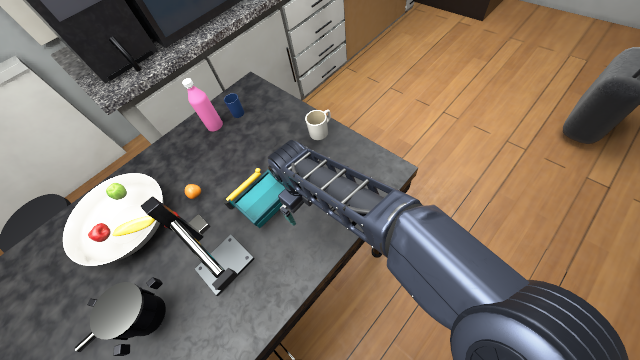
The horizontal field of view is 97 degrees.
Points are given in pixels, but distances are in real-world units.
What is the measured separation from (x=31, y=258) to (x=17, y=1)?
1.66 meters

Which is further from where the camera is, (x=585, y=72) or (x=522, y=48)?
(x=522, y=48)

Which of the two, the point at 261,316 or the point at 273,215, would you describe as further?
the point at 273,215

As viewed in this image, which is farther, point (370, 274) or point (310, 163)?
point (370, 274)

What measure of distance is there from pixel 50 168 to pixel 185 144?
181.2cm

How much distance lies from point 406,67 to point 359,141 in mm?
1957

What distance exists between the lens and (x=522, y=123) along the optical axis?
7.170 ft

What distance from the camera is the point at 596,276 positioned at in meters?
1.58

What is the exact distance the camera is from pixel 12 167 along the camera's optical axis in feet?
6.62

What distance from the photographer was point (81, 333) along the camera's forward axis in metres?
0.85

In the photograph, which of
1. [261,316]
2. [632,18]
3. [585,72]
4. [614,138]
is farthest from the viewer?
[632,18]

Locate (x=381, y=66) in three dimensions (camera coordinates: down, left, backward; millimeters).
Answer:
(-1098, -595, -2740)

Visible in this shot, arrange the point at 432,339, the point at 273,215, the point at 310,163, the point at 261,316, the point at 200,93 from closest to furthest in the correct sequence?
the point at 310,163 → the point at 261,316 → the point at 273,215 → the point at 200,93 → the point at 432,339

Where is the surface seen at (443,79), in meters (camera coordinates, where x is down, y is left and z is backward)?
(-0.902, -1.108, -2.542)

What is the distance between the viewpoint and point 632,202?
5.808 ft

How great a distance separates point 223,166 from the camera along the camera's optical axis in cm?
111.5

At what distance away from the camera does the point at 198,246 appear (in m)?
0.69

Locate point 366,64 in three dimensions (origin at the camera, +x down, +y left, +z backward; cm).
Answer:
(-113.5, -45.7, -278.4)

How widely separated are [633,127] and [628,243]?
3.166 ft

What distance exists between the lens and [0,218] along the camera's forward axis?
2.13m

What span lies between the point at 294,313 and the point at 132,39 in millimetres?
1589

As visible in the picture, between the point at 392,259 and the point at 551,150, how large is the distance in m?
2.32

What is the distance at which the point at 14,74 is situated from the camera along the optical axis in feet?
5.80
